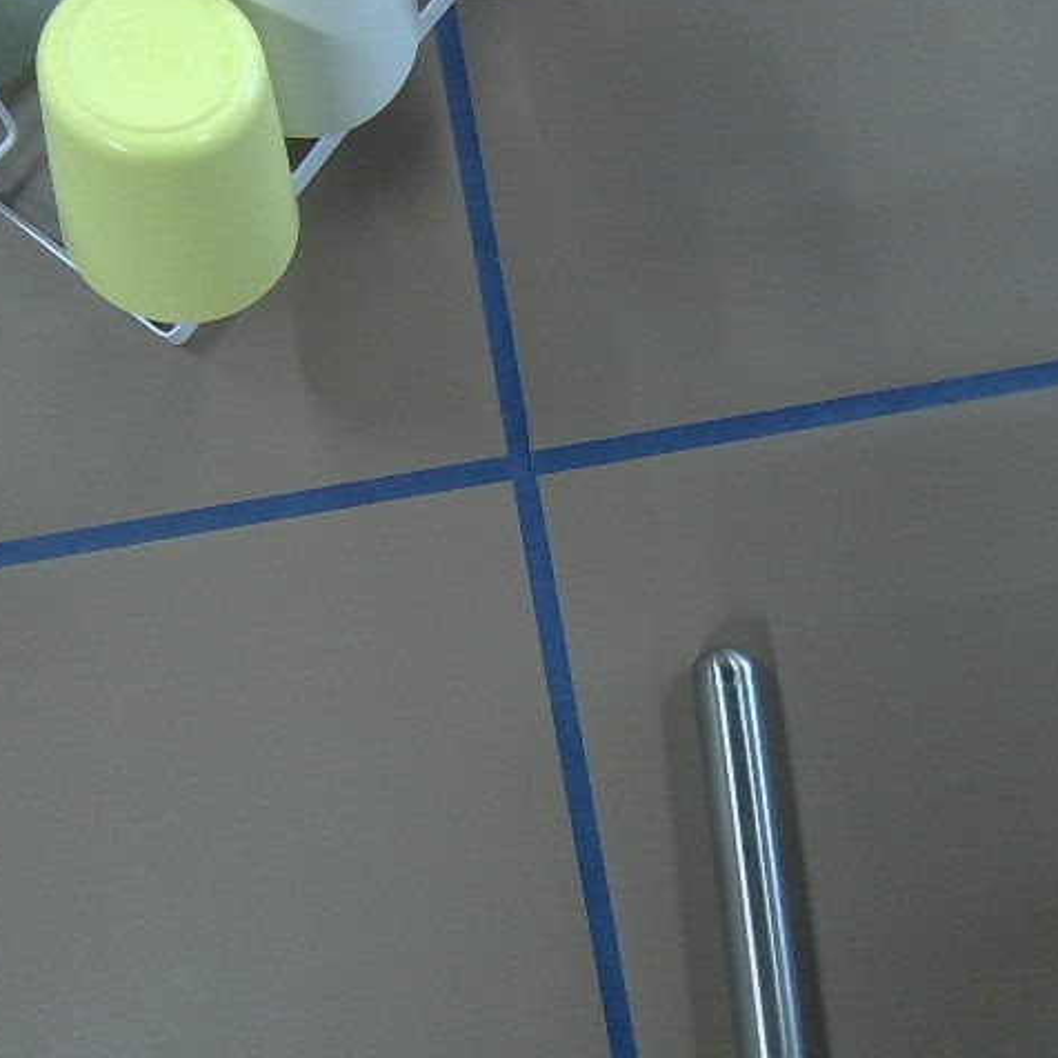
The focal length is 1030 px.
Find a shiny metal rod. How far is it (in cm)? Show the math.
Location: (727, 692)
Endpoints: (718, 858), (780, 850)
Size in the image = √((780 - 718)² + (858 - 850)²) = 63 px
Real size ≈ 2.3 cm
Depth = focal length · real size / size in the image = 1030 · 2.3 / 63 = 37.6 cm
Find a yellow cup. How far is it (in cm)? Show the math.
Location: (170, 174)
Endpoints: (53, 172), (278, 131)
Size in the image = √((278 - 53)² + (172 - 131)²) = 229 px
Real size ≈ 6.2 cm
Depth = focal length · real size / size in the image = 1030 · 6.2 / 229 = 27.9 cm
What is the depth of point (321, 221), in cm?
41.6
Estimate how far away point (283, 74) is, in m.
0.31
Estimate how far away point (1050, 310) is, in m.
0.40
